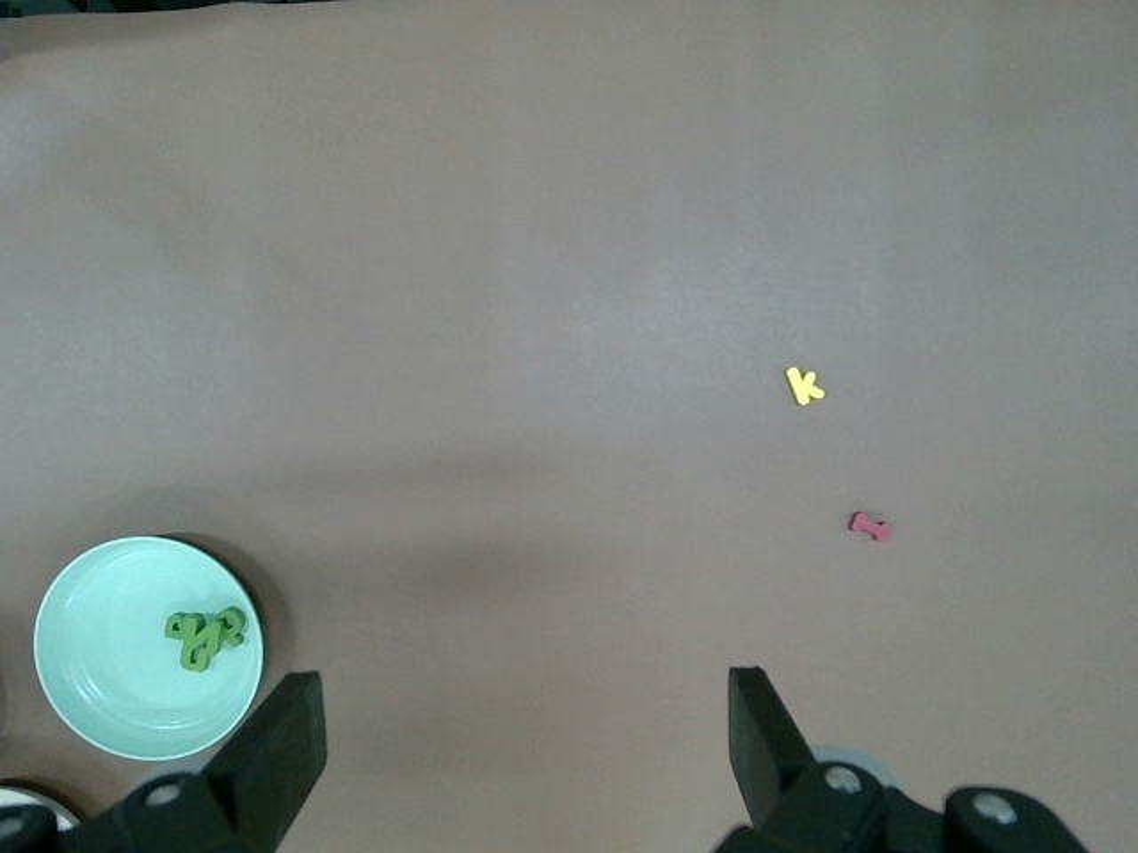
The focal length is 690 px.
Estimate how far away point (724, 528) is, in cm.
60.2
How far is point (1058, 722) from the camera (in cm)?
61.1
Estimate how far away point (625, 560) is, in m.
0.606
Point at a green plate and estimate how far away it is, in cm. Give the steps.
Location: (116, 683)
Opposite edges: (148, 537), (148, 759)
Size in the image = 759 - 537 = 222 px
Actual size: about 19.7 cm
Depth = focal length * actual size / size in the image = 690 * 19.7 / 222 = 61.2 cm
